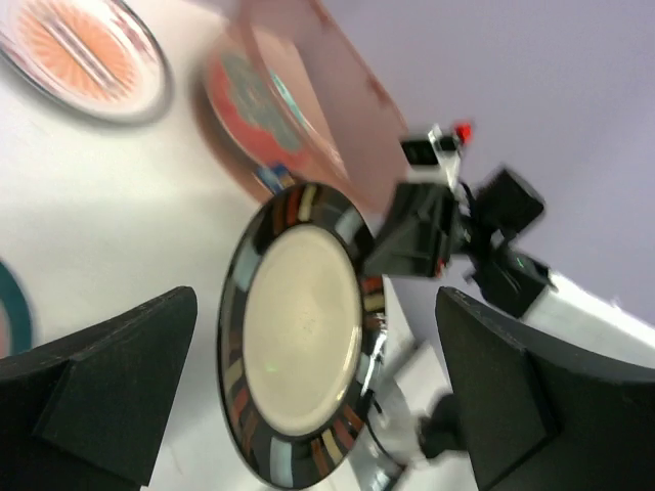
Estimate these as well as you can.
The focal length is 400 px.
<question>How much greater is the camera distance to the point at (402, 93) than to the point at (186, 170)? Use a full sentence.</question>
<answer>Taking the point at (186, 170) as the reference, the point at (402, 93) is farther away by 32.8 cm.</answer>
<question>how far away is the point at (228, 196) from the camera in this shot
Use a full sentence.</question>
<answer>The point at (228, 196) lies at roughly 57.0 cm from the camera.</answer>
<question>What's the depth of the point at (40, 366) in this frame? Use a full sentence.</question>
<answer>In camera coordinates, the point at (40, 366) has a depth of 7.4 cm.</answer>
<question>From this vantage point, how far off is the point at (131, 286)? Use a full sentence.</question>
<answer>The image puts the point at (131, 286) at a depth of 41.2 cm.</answer>
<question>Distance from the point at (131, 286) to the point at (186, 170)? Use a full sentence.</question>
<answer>Measured point to point, the point at (186, 170) and the point at (131, 286) are 18.4 cm apart.</answer>
